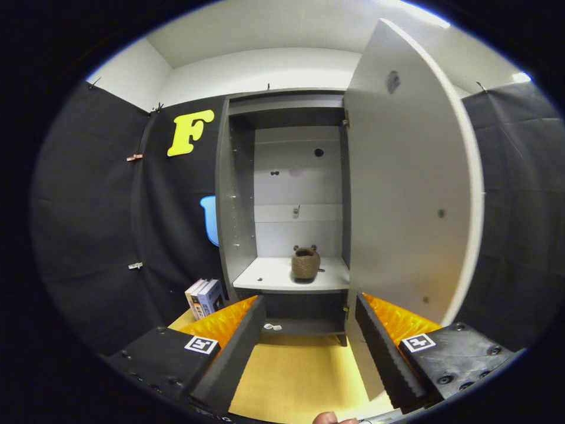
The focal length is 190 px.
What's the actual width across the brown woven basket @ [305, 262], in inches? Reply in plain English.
Looks like 3.2 inches.
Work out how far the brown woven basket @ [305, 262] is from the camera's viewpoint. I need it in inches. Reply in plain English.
Maybe 20.2 inches.
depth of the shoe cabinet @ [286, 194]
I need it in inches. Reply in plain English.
Depth: 28.9 inches.
